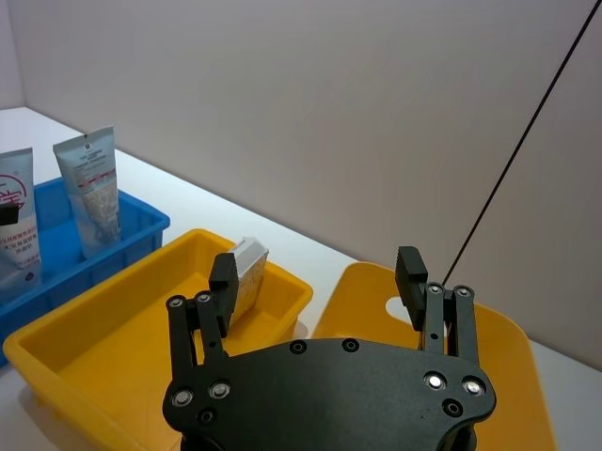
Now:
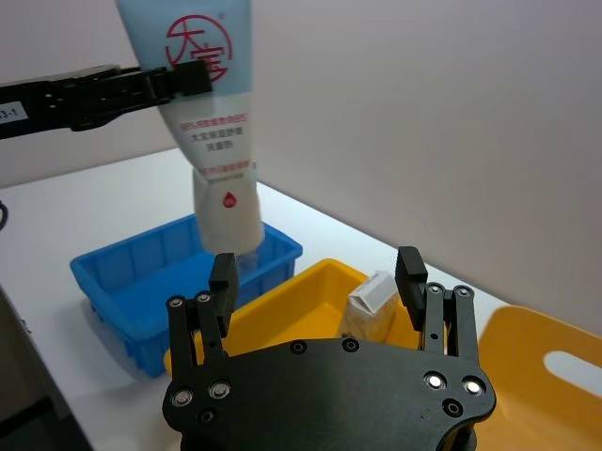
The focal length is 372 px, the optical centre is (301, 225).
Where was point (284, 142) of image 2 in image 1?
[149, 108]
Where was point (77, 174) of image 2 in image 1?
out of view
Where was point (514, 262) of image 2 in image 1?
[366, 226]
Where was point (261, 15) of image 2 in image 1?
out of view
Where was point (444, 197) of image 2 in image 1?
[308, 169]
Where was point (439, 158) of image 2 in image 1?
[304, 131]
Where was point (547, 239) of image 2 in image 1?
[392, 205]
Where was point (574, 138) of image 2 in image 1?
[410, 119]
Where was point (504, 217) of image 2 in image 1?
[359, 187]
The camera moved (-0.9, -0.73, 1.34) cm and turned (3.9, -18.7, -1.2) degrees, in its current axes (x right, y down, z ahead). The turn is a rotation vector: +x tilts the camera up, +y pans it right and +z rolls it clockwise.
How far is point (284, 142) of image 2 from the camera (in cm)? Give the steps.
In image 1: (149, 108)
Lens distortion: small
Without the rotation = (149, 108) rotated by (-3.9, 18.7, 1.2) degrees = (282, 141)
Parallax in x = 282 - 284 = -2 px, too small to triangulate
Estimated depth ≈ 75.3 cm
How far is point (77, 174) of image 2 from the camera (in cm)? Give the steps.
In image 1: out of view, so can't triangulate
Estimated depth ≈ 81.8 cm
